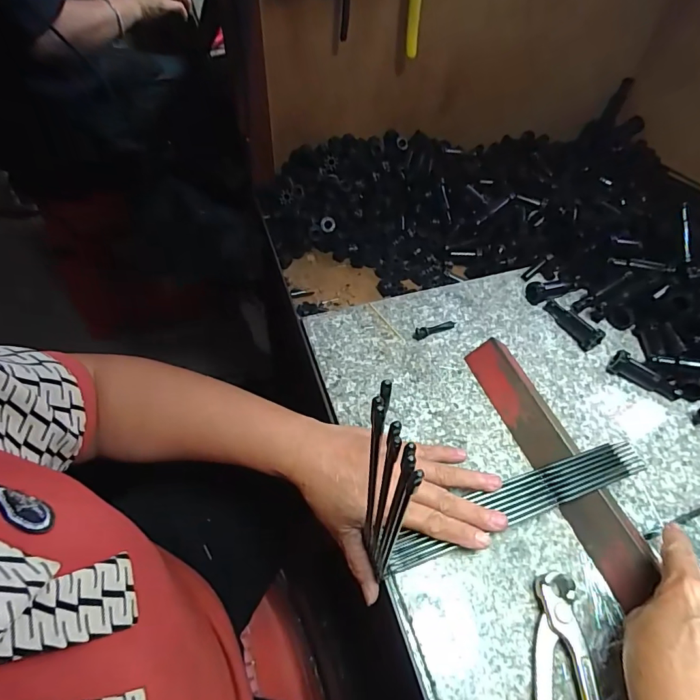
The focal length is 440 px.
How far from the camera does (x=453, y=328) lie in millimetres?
475

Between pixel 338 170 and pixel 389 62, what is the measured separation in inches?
5.47

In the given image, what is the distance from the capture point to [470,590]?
329 mm

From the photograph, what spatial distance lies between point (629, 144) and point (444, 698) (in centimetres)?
81.0

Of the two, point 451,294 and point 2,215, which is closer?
point 451,294

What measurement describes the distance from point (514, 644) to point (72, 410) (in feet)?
1.18

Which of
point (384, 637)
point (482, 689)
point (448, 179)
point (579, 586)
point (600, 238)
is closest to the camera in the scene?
point (482, 689)

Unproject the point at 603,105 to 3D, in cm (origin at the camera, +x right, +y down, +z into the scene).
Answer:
(41.5, -40.1, 72.1)

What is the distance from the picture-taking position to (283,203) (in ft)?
1.92

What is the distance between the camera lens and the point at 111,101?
918mm

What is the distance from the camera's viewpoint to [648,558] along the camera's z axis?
0.32 m

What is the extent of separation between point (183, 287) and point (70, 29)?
29.48 inches

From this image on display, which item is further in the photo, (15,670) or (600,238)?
(600,238)

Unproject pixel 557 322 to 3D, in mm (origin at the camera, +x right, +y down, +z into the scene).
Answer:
(232, -31, 491)

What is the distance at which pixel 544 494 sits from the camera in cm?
35.3

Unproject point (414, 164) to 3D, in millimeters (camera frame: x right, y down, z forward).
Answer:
(87, -252, 597)

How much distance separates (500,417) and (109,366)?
1.164 ft

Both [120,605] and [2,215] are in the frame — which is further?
[2,215]

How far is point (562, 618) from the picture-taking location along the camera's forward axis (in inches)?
12.08

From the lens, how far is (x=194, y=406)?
35.9 cm

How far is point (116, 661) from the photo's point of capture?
0.797ft

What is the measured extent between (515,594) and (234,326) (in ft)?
4.42

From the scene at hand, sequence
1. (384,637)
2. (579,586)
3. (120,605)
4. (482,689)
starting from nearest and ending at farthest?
1. (120,605)
2. (482,689)
3. (579,586)
4. (384,637)
